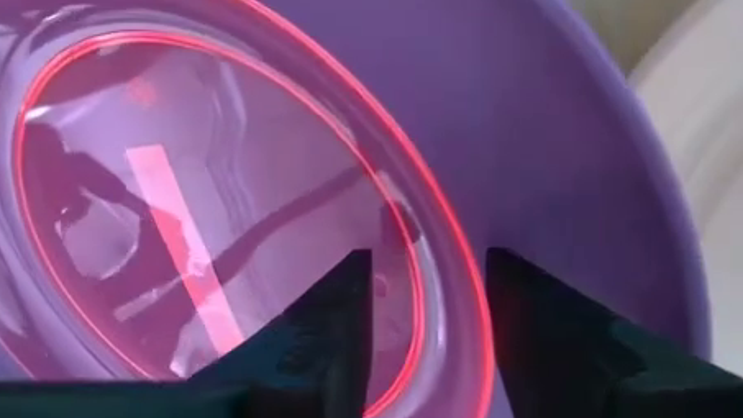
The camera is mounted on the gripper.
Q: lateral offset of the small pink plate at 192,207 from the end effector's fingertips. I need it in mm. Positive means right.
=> -57
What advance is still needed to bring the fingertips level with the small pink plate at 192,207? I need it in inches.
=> 0.9
